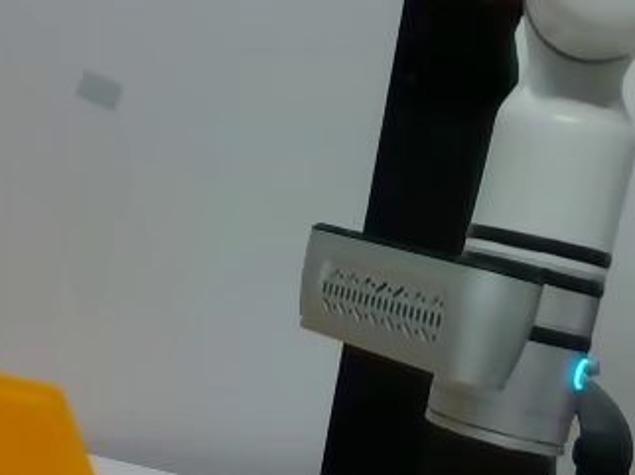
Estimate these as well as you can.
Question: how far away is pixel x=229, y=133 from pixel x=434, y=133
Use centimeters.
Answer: Looks like 96.0 centimeters.

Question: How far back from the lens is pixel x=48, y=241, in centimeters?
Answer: It's roughly 84.9 centimeters from the lens.

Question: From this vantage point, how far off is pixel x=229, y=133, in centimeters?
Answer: The camera is 83.5 centimeters from pixel x=229, y=133.

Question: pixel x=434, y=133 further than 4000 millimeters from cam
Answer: Nope

